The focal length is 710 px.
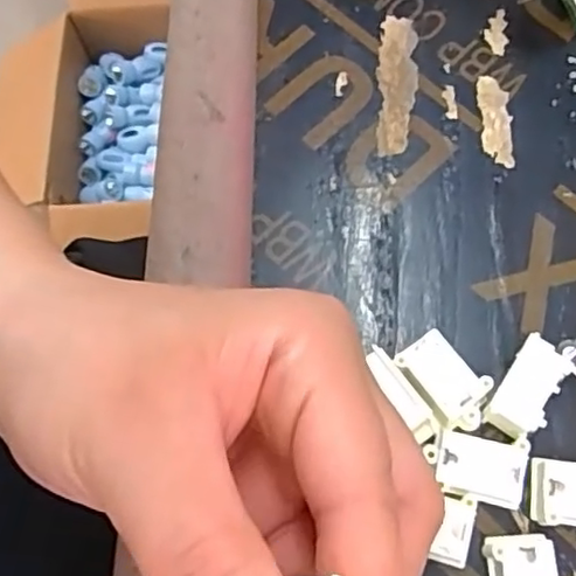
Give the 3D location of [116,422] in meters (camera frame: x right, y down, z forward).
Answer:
(-0.031, 0.024, 0.136)

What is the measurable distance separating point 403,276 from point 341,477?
10.3 centimetres

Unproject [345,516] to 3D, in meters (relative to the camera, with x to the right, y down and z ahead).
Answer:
(0.011, 0.042, 0.137)

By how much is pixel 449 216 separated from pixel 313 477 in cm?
12.2

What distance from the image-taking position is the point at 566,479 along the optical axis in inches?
7.62

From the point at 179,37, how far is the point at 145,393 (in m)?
0.158

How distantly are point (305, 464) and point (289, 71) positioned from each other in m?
0.163

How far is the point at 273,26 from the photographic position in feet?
0.865

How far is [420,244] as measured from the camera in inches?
9.09

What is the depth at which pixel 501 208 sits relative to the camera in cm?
23.3

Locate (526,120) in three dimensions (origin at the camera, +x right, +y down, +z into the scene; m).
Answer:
(0.086, -0.060, 0.243)

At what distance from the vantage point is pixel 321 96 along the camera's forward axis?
25.3 centimetres

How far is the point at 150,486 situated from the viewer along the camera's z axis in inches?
5.00

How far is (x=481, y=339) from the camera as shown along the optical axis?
220 millimetres

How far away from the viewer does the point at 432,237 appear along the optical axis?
23.1 cm

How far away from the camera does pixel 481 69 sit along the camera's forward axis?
0.250 m

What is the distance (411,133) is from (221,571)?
0.171 metres

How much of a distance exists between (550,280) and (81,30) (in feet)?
2.948
